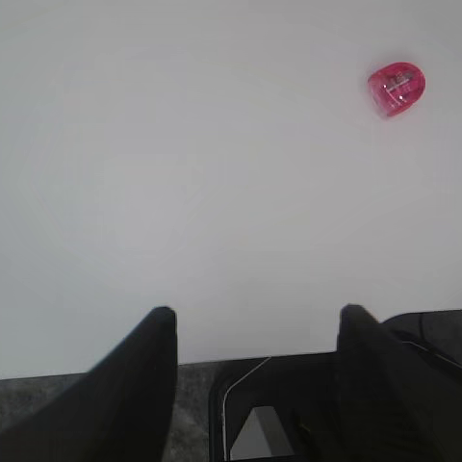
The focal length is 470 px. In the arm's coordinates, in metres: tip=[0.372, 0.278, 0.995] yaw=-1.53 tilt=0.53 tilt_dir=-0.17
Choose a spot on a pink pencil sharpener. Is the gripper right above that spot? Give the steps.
Pink pencil sharpener: at (397, 86)
Spot straight below the gripper: (215, 304)
Error right in the picture: about 0.137 m
Error up in the picture: about 0.168 m
Picture right, in the arm's axes = (cos(yaw), sin(yaw)) = (cos(-1.53), sin(-1.53)) = (0.041, -0.999)
Picture up, in the arm's axes = (-sin(yaw), cos(yaw)) = (0.999, 0.041)
Move = error right * picture right + error up * picture up = 0.137 * (0.041, -0.999) + 0.168 * (0.999, 0.041) = (0.173, -0.130) m
Goal = tip + move = (0.372, 0.278) + (0.173, -0.130) = (0.545, 0.148) m
Length of the move = sqrt(0.173^2 + (-0.130)^2) = 0.216 m
Lined up (within 0.02 m)? 0.216 >= 0.02, so no
